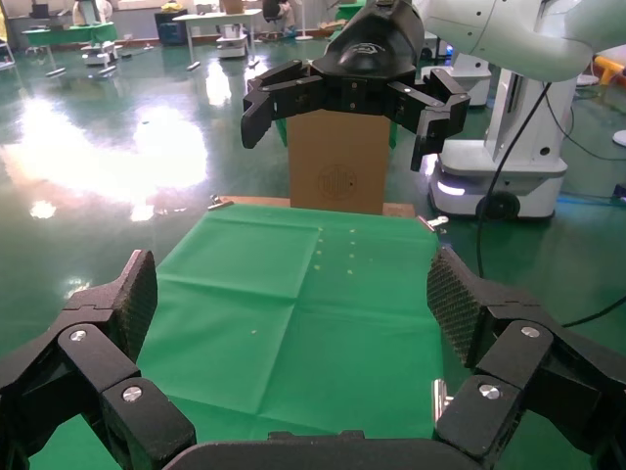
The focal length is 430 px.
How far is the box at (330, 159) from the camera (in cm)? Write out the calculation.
True size ≈ 39.5 cm
Edges: (288, 156), (388, 165)
Size in the image = √((388 - 288)² + (165 - 156)²) = 100 px
Distance = focal length · true size / size in the image = 430 · 39.5 / 100 = 169.8 cm
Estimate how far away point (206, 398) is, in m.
0.641
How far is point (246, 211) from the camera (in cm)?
110.8
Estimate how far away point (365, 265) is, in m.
0.918
